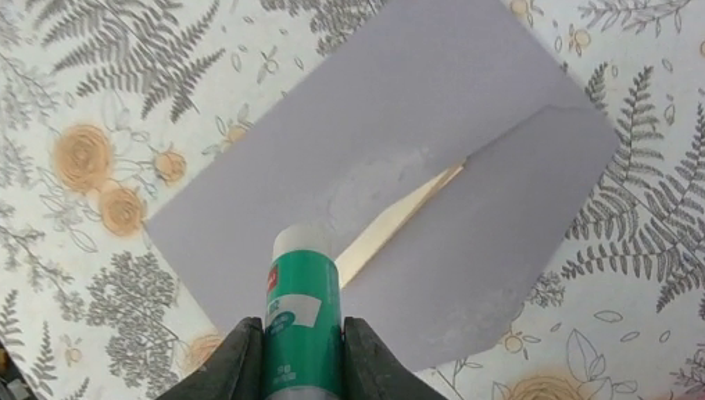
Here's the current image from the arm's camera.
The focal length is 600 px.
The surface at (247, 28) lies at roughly 33.5 centimetres from the camera.
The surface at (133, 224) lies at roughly 33.8 centimetres from the camera.
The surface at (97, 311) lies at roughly 33.7 centimetres from the camera.
